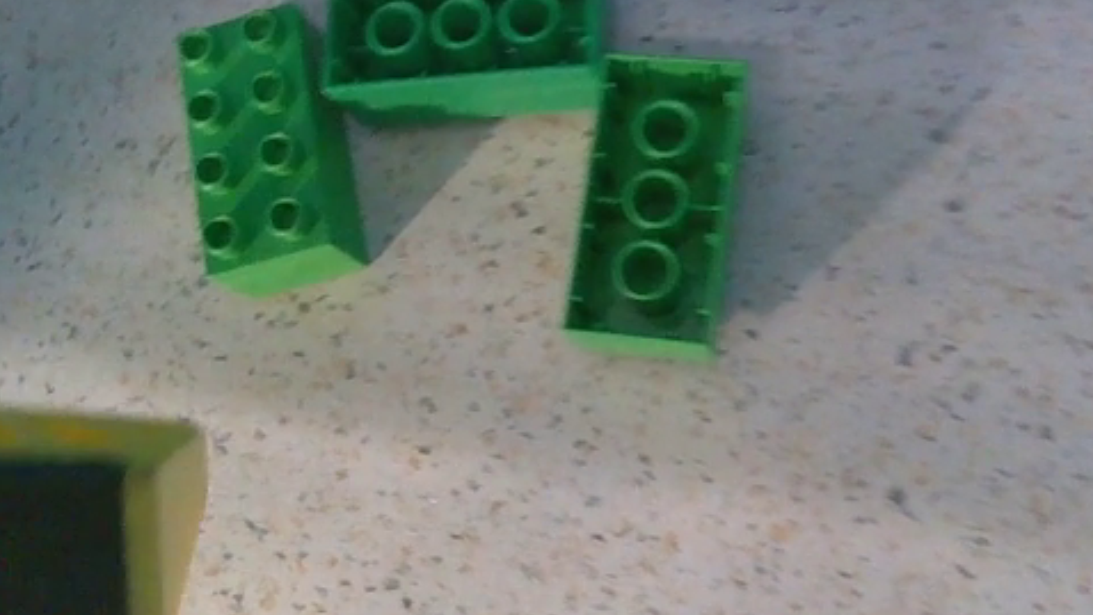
Question: In standard image pixel coordinates, would the check x(the green lego at pixel (280, 225)) < x(the small green brick at pixel (483, 33)) pass? Answer in JSON.
Answer: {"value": "yes"}

Question: Exchanging the green lego at pixel (280, 225) with the small green brick at pixel (483, 33), does the green lego at pixel (280, 225) travel toward the image's right or left side? Answer in JSON.
Answer: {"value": "right"}

